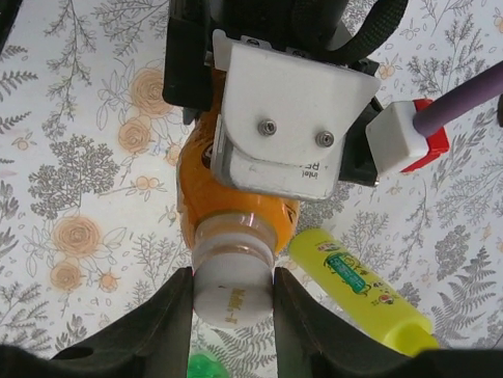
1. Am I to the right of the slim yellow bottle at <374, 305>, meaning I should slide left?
Nope
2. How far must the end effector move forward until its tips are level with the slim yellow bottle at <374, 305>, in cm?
7.0
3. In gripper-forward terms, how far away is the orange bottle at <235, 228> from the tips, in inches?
0.5
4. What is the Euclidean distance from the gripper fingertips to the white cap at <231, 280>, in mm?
14
